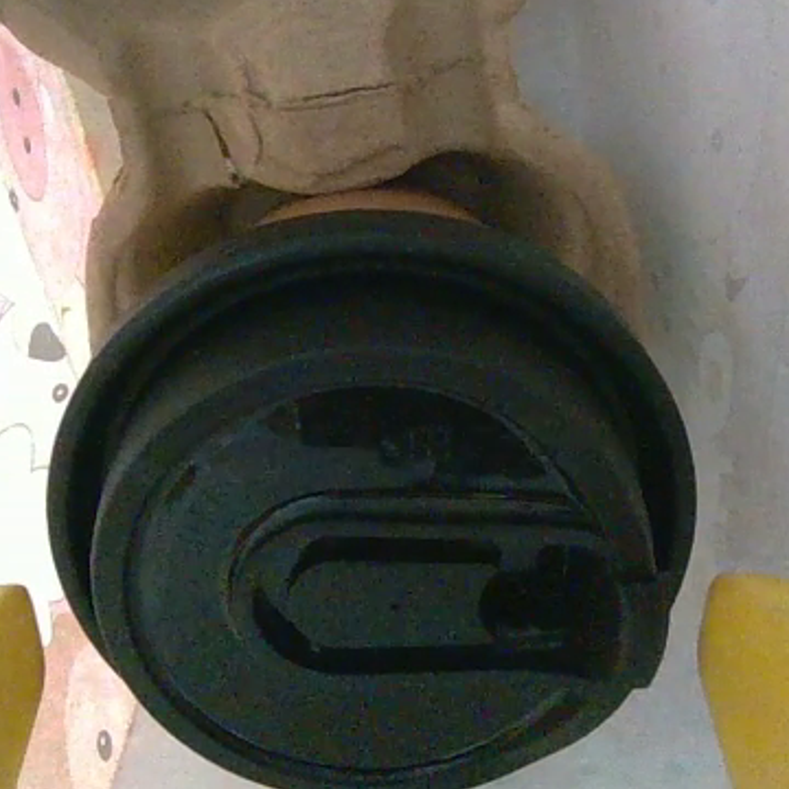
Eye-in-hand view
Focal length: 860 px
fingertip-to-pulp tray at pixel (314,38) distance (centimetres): 9
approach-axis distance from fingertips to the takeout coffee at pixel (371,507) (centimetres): 1
